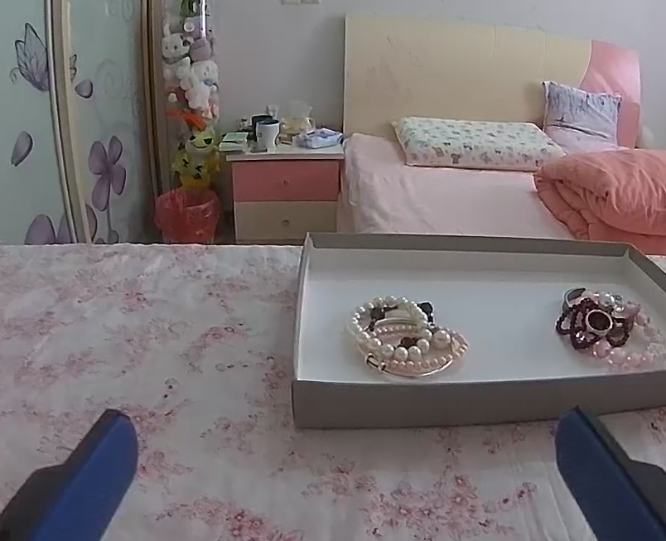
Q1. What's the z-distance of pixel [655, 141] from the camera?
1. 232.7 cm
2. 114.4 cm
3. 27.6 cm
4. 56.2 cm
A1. 1

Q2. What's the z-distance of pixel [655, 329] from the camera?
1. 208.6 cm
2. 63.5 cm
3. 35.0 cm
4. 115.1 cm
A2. 3

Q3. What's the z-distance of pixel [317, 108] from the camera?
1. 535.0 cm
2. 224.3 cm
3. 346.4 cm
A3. 2

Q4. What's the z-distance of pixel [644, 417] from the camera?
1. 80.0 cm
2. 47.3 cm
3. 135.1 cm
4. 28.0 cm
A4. 4

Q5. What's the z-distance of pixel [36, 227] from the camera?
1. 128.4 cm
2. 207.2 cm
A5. 1

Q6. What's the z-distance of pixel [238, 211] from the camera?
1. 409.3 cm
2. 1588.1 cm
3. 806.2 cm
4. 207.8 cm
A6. 4

